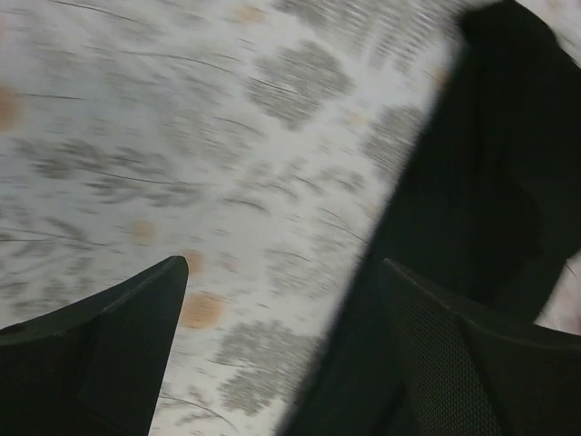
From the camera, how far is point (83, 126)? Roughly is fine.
about 208 mm
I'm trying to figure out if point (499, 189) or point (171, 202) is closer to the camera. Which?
point (171, 202)
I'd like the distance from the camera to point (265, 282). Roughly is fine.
about 273 mm
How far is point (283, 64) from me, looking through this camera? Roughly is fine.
about 235 mm
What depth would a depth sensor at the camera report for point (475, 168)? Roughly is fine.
about 298 mm
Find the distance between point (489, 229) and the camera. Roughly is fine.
about 311 mm
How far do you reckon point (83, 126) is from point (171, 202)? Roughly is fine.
about 67 mm
